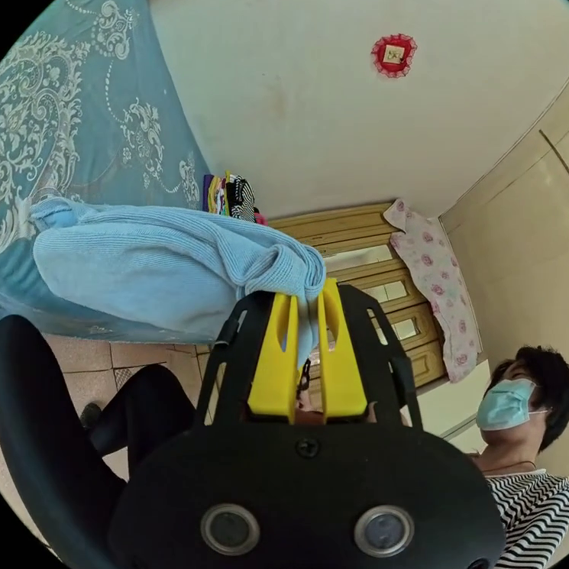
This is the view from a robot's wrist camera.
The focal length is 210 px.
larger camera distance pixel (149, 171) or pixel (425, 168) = Pixel (425, 168).
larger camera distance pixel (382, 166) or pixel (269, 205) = Pixel (269, 205).
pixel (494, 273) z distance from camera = 1.84 metres.
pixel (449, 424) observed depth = 1.78 metres.
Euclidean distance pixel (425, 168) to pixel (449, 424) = 3.00 metres.
